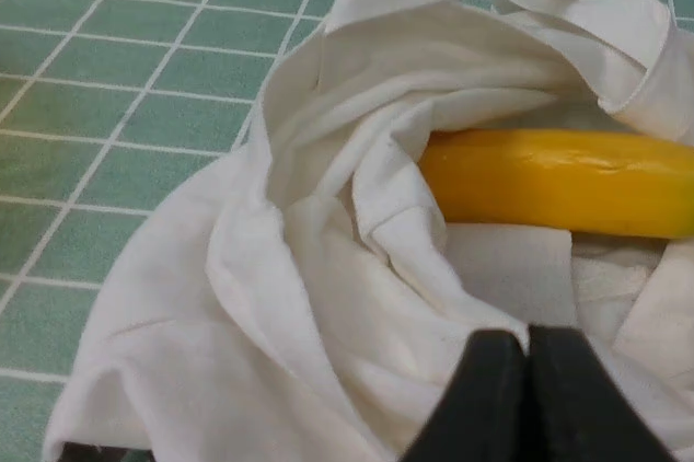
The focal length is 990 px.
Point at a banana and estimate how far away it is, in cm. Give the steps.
Position in the image: (602, 183)
Opposite edges: (592, 231), (601, 133)
Size in pixels = sqrt((601 - 592)^2 + (231 - 133)^2) = 98 px
Real size ≈ 3.3 cm
Depth = focal length * real size / size in pixels = 990 * 3.3 / 98 = 33.3 cm
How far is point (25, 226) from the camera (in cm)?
35.0
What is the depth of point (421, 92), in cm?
33.2
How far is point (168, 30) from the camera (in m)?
0.464
